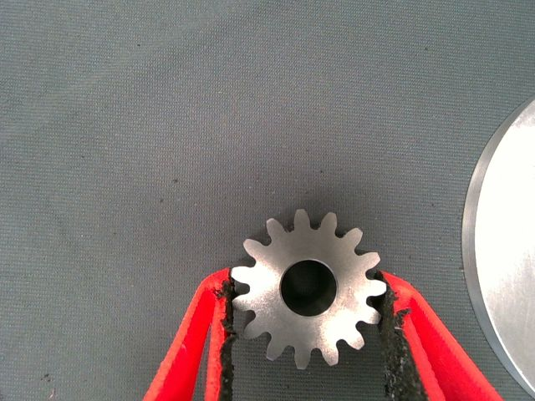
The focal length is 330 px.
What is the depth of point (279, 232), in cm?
9.2
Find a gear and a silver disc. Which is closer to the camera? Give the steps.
Gear: at (299, 322), depth ~ 8.4 cm
Silver disc: at (498, 220), depth ~ 11.2 cm
Depths: 8.4 < 11.2
Closer: gear
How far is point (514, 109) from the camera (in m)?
0.122
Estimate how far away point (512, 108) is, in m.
0.122
